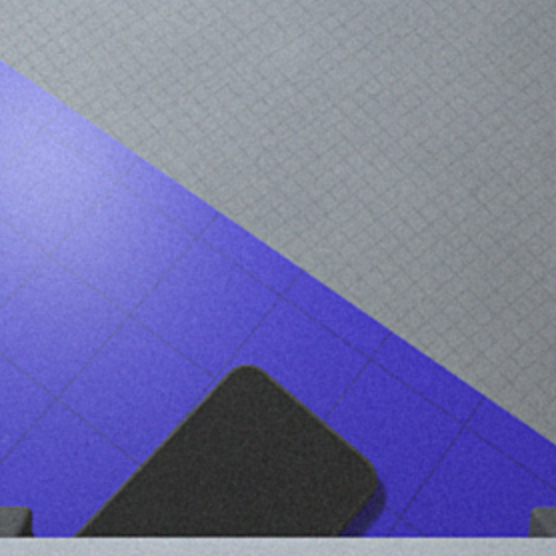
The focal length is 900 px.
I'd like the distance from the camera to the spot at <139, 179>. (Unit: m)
Around 0.417 m.
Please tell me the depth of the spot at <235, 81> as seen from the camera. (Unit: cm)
Around 44.0 cm.
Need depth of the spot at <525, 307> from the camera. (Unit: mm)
Around 397 mm.
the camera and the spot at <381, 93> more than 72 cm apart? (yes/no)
No.
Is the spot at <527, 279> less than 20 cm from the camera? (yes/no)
No.
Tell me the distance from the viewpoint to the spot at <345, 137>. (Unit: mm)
Around 429 mm.
